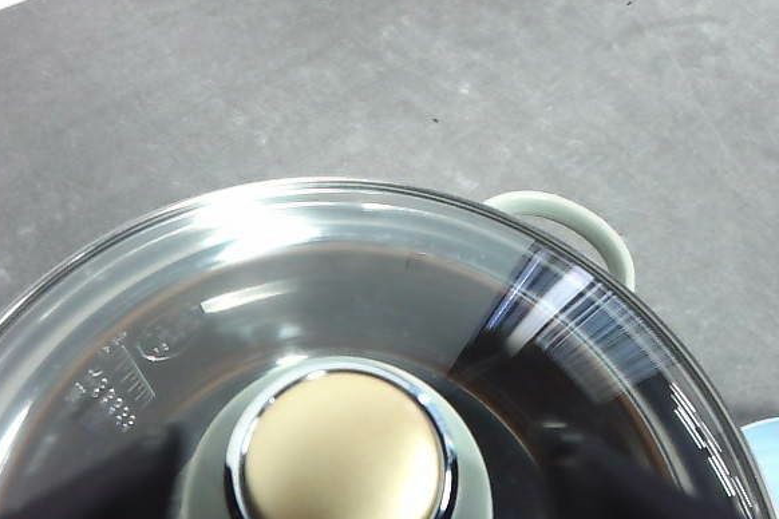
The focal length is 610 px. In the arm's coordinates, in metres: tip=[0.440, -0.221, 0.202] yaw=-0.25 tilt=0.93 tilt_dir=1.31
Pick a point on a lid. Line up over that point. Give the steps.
Lid: at (241, 282)
Spot straight below the gripper: (360, 439)
Offset right in the image: about -0.042 m
Offset up in the image: about 0.081 m
Image right, in the arm's axes = (cos(yaw), sin(yaw)) = (cos(-0.25), sin(-0.25)) = (0.969, -0.247)
Image up, in the arm's axes = (-sin(yaw), cos(yaw)) = (0.247, 0.969)
Move = offset right * image right + offset up * image up = -0.042 * (0.969, -0.247) + 0.081 * (0.247, 0.969) = (-0.021, 0.089) m
Target = tip + move = (0.440, -0.221) + (-0.021, 0.089) = (0.419, -0.132) m
Distance to move = sqrt((-0.021)^2 + 0.089^2) = 0.091 m
Lined up already (within 0.02 m)? 0.091 >= 0.02, so no
